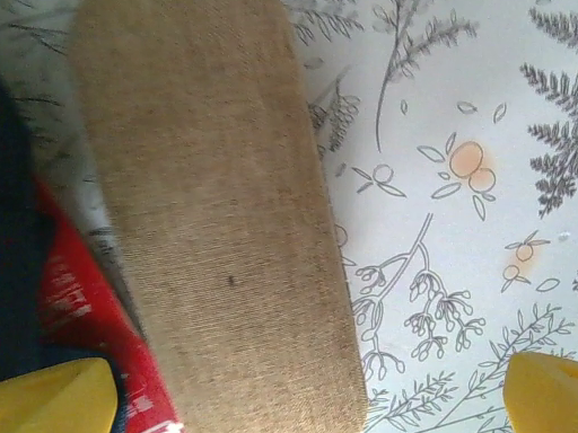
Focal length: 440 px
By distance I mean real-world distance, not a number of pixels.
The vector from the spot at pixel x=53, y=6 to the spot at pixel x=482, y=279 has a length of 172 mm.
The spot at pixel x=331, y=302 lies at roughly 127 mm from the camera.
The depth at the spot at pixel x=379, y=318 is 165 mm.
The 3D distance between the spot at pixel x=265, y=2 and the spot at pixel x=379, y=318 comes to 115 mm.
